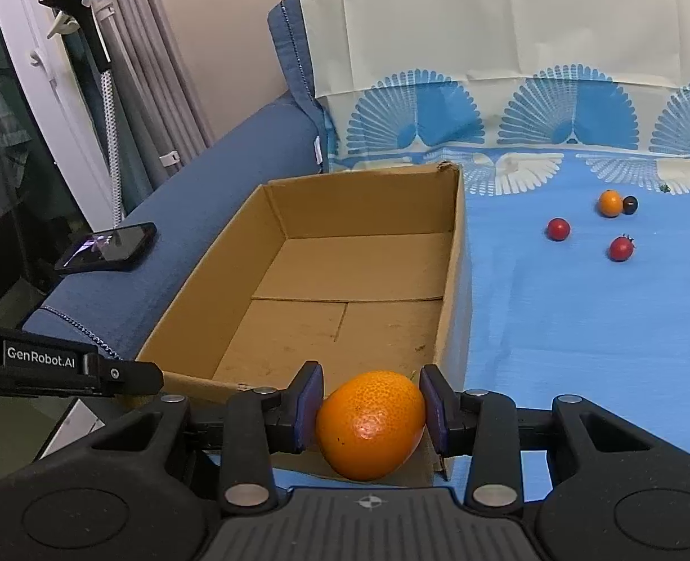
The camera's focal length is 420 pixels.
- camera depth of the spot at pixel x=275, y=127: 75.7 centimetres.
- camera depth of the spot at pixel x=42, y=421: 106.1 centimetres.
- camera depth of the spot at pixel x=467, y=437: 9.1 centimetres.
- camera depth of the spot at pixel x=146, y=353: 38.1 centimetres.
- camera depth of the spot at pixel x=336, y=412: 11.7 centimetres.
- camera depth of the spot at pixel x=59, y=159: 99.8 centimetres.
